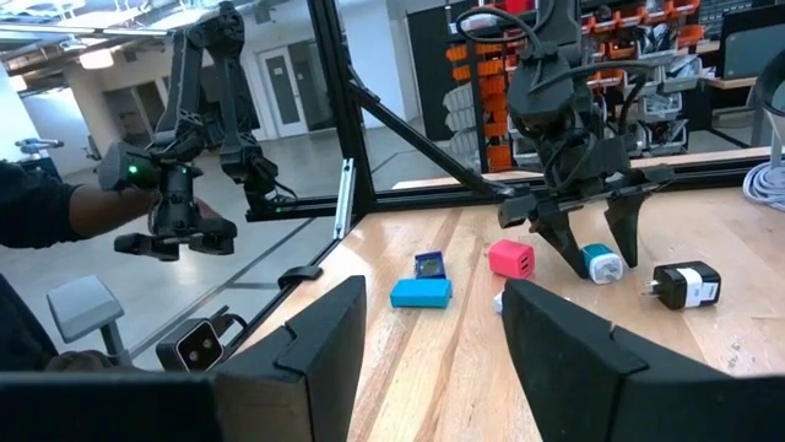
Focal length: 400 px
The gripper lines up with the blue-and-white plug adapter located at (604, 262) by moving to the right.
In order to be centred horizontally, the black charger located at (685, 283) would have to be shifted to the left.
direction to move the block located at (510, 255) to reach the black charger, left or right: right
